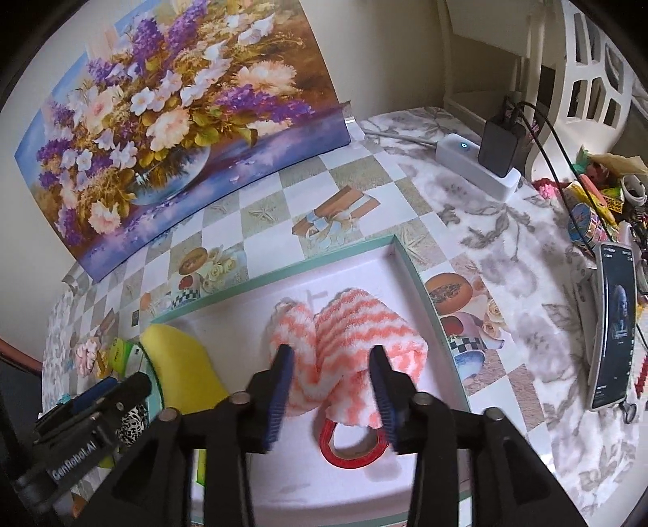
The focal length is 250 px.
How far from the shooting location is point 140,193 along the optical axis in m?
0.302

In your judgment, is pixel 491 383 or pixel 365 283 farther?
pixel 365 283

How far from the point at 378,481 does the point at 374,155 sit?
37.6 cm

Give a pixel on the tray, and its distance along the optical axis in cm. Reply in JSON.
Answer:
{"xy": [417, 280], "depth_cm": 19.8}

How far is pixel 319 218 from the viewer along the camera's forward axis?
28.4 centimetres

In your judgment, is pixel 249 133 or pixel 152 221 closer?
pixel 249 133

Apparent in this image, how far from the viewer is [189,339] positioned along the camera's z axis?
0.698 ft

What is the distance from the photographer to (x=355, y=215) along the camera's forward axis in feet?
0.902

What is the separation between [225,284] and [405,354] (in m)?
0.211

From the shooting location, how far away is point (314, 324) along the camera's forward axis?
213mm

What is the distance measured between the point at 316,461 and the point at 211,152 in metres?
0.402

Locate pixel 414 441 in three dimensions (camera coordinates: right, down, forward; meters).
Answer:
(0.027, 0.048, 0.063)

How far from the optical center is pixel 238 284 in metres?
0.234

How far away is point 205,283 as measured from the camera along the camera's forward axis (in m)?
0.284

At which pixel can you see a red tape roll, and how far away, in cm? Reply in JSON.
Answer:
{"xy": [352, 446], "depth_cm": 17.2}

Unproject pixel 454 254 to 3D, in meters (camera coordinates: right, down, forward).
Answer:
(0.126, -0.031, 0.226)

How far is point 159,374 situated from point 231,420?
0.494 feet

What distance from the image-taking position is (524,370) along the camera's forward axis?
0.162 meters

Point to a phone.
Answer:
(614, 324)

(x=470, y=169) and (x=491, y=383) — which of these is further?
(x=470, y=169)
